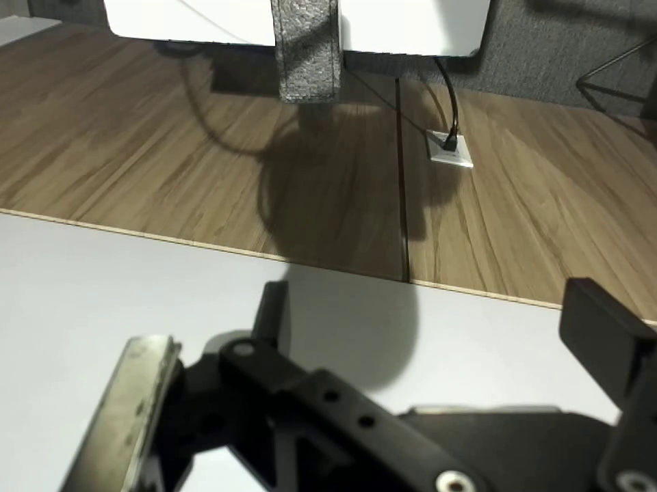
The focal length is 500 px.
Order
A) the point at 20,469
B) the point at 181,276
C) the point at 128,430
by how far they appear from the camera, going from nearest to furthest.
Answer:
the point at 128,430
the point at 20,469
the point at 181,276

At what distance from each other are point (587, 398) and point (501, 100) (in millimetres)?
895

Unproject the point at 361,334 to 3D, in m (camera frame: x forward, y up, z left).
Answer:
(0.547, -0.097, -0.036)

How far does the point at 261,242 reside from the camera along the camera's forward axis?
0.66 m

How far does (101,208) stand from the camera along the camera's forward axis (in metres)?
0.68

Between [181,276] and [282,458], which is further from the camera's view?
[181,276]

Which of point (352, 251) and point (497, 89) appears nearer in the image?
point (352, 251)

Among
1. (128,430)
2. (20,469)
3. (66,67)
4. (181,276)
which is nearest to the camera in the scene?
(128,430)

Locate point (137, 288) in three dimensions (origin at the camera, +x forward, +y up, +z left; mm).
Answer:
(568, -47, 214)

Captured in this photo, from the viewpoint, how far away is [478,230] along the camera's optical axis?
730 millimetres

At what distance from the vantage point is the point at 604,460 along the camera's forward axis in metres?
0.07

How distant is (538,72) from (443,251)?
788 millimetres

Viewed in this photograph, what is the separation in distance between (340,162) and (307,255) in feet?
0.90

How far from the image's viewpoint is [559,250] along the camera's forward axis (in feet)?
2.33

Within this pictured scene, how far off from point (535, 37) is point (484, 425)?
1.30 meters

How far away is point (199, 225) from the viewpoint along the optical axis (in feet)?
2.20

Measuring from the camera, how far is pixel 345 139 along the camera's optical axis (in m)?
0.94

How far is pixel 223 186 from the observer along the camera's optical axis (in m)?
0.76

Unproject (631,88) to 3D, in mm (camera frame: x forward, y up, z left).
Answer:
(1226, 390, -748)

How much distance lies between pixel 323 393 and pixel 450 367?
0.46 metres

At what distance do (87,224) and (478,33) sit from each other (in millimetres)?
519

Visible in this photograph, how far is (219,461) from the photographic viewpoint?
1.415 ft
